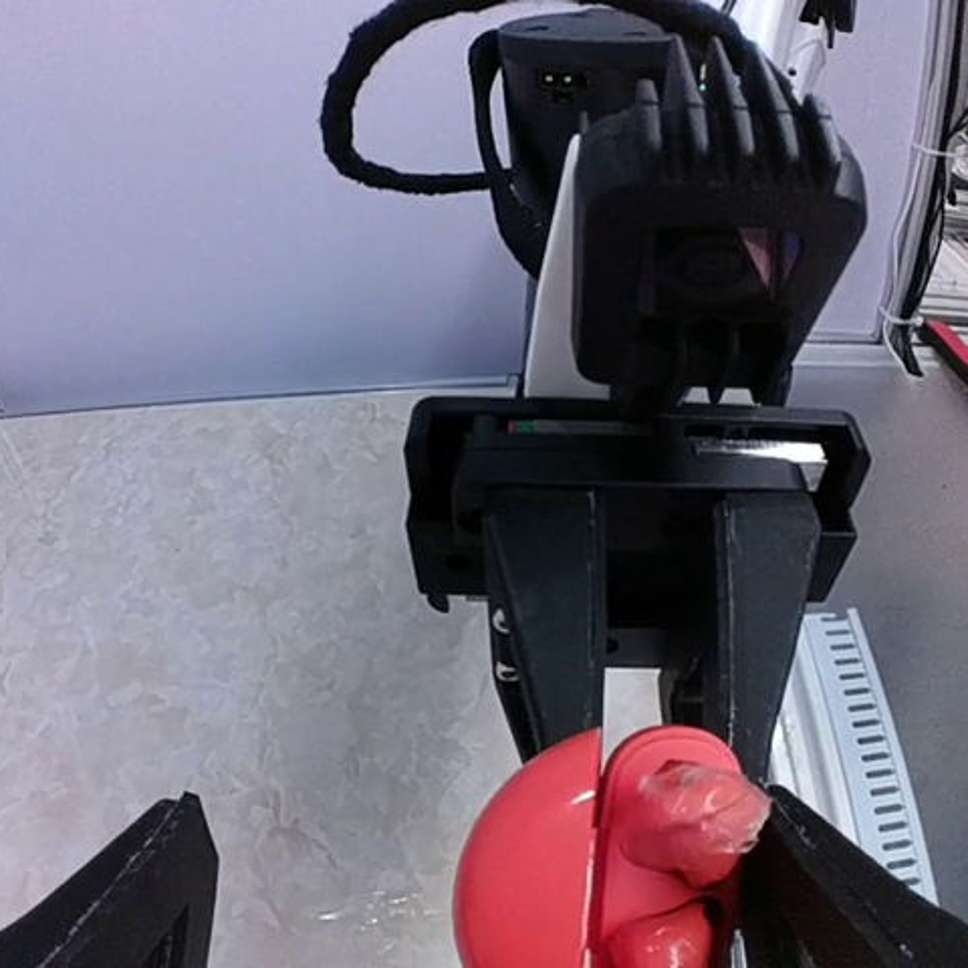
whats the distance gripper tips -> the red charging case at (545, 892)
2.2 cm
